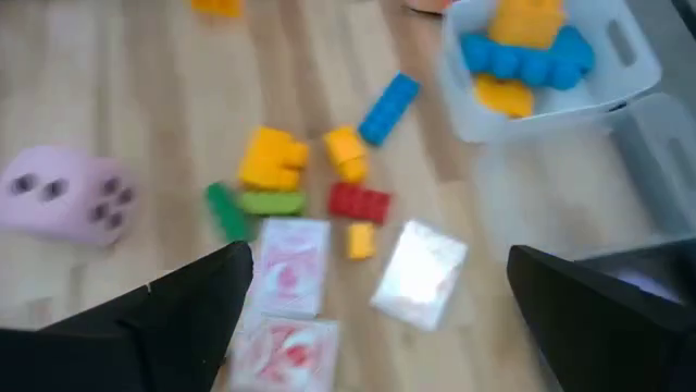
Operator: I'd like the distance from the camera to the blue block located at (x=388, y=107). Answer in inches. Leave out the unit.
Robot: 16.1
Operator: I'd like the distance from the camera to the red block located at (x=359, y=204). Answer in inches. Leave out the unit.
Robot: 14.4
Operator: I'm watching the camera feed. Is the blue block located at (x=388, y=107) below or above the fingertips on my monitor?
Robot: above
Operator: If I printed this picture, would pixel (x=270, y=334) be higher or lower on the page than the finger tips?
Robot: lower
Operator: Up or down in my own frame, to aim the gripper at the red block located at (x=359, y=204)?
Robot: down
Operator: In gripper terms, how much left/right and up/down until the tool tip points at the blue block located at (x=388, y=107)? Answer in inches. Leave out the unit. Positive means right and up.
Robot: 1.4, 0.4
